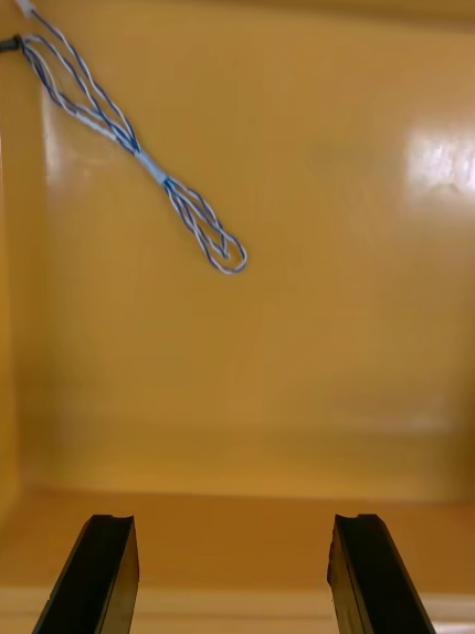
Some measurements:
So which is further, the surface at <200, 128> or the surface at <260, 410>?
A. the surface at <260, 410> B. the surface at <200, 128>
Answer: A
So which is further, the surface at <431, 90> or the surface at <400, 431>?
A. the surface at <400, 431> B. the surface at <431, 90>
Answer: A
camera to the surface at <295, 388> distance pls
A. 5.2 inches B. 10.0 inches
Answer: B
